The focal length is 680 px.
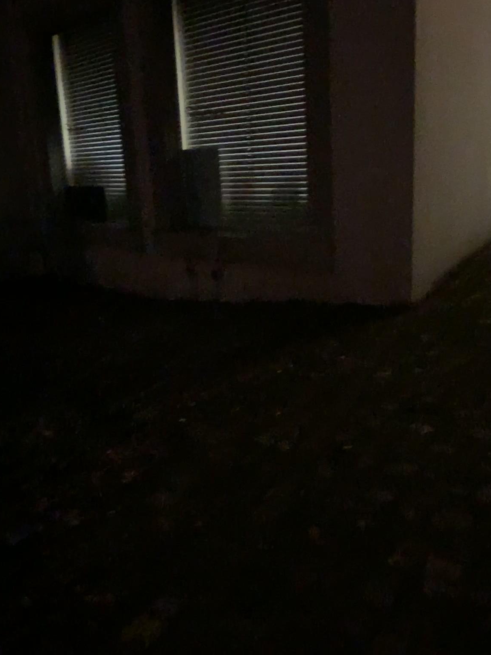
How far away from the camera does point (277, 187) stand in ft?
14.9

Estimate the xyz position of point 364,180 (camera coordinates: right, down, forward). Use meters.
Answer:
(0.67, -0.83, 3.81)

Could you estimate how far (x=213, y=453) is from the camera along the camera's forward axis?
8.31ft

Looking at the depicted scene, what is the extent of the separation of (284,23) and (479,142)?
1.57m

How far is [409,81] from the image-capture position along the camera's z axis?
3.50 m

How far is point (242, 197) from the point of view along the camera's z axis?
4904 millimetres

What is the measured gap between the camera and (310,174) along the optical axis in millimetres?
4113

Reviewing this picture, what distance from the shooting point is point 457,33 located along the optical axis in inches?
161

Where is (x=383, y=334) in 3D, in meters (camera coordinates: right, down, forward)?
(0.70, 0.04, 3.44)

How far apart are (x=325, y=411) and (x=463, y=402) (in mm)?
535

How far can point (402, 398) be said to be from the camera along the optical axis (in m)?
2.73

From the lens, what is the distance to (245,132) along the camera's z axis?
4736 mm

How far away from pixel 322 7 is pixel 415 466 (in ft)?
8.83

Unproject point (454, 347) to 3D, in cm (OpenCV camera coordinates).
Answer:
(97, 9, 314)

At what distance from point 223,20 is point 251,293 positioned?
1897 mm

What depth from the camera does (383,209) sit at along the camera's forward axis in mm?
3743
